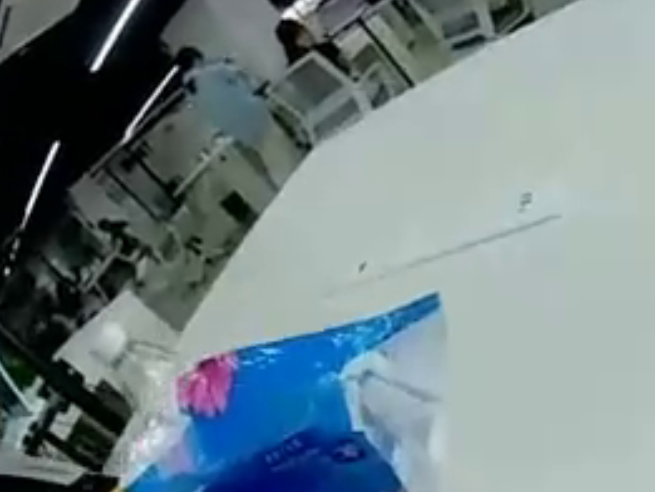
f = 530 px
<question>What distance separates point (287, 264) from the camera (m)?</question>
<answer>0.780</answer>
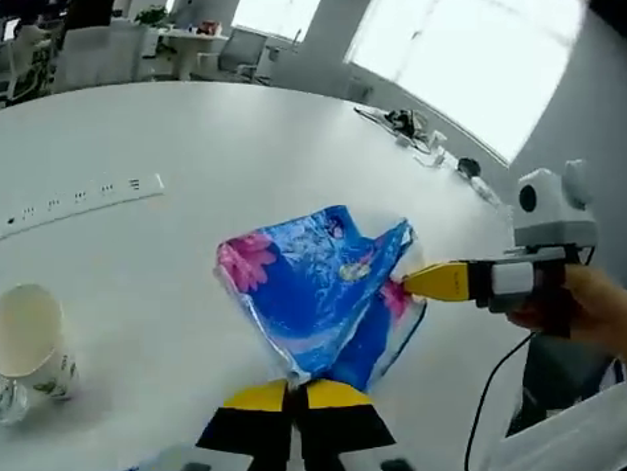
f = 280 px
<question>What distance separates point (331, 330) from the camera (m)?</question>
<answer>0.116</answer>
